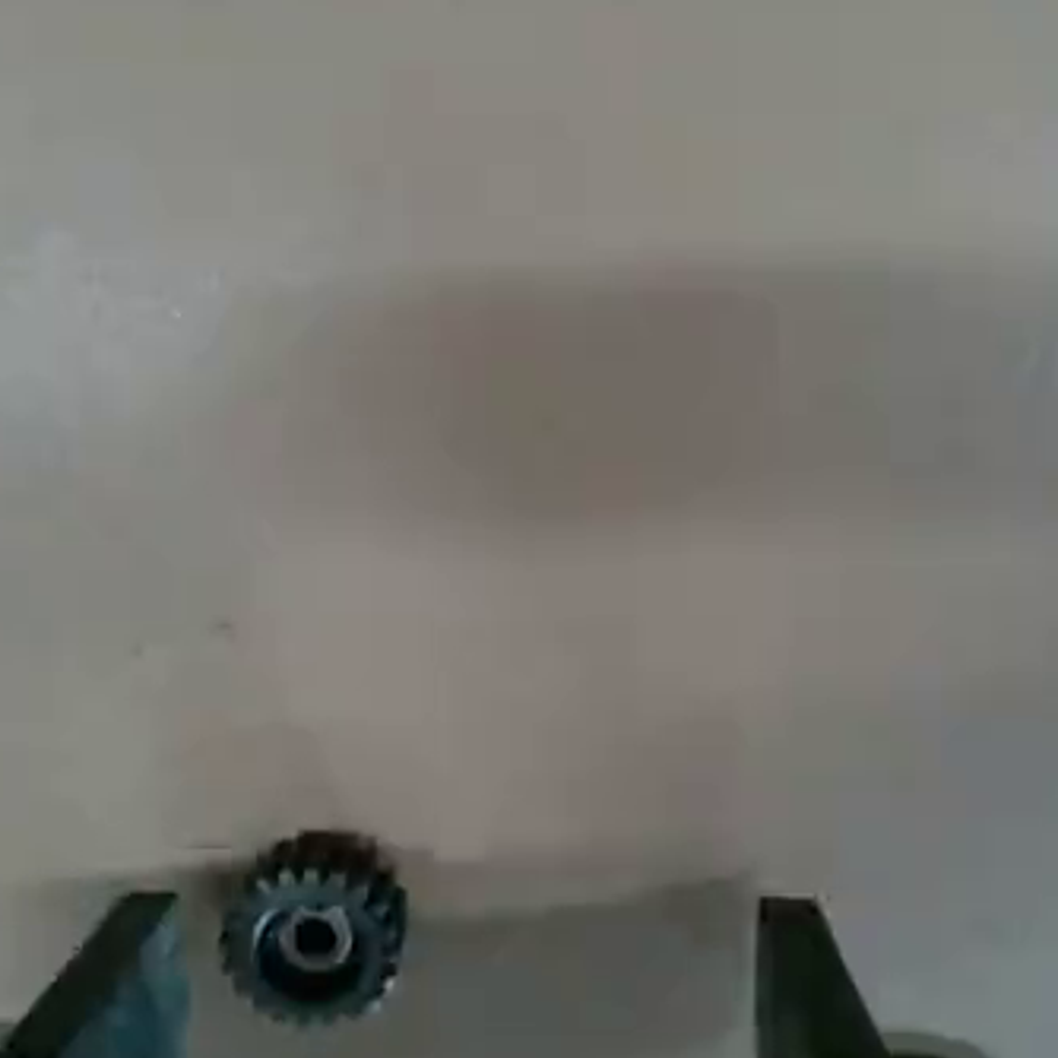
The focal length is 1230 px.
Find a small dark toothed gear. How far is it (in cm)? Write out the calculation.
Position in the image: (315, 932)
Endpoints: (295, 1020), (333, 833)
Size in pixels = sqrt((333 - 295)^2 + (1020 - 833)^2) = 191 px
Actual size: about 2.2 cm
Distance = focal length * actual size / size in pixels = 1230 * 2.2 / 191 = 14.2 cm
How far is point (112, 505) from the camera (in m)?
0.15
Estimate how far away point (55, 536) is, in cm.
14.9
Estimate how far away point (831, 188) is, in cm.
14.5
